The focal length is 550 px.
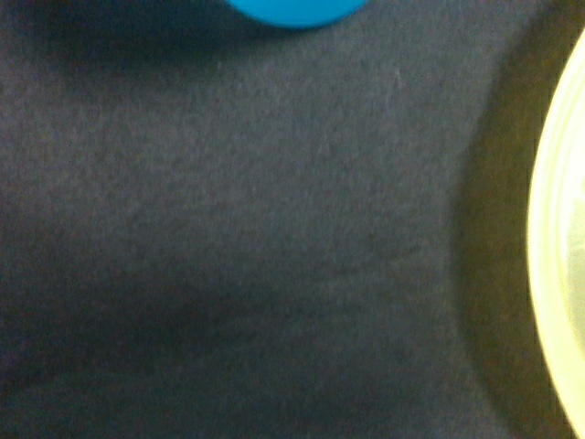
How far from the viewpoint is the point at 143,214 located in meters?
0.154

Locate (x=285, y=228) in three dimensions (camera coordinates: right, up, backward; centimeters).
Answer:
(-0.2, -0.2, -15.4)

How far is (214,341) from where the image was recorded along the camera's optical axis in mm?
154

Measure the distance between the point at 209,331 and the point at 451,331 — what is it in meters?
0.067

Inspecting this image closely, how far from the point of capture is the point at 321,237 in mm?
154

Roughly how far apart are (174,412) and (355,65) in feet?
0.354

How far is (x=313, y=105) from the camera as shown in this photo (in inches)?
6.03

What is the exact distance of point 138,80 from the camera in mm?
153

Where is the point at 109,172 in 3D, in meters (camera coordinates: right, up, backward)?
(-0.051, 0.013, -0.154)

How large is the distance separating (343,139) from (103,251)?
2.87 inches

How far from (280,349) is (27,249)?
0.075 m

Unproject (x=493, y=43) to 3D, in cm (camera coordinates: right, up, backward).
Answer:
(5.4, 4.8, -15.3)

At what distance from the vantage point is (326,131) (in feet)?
0.503

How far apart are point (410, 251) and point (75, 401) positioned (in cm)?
10.1

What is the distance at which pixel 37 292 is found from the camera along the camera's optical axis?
0.154 metres

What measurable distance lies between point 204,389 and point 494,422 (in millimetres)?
80

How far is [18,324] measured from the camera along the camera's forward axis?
154mm

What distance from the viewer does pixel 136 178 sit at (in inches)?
6.05
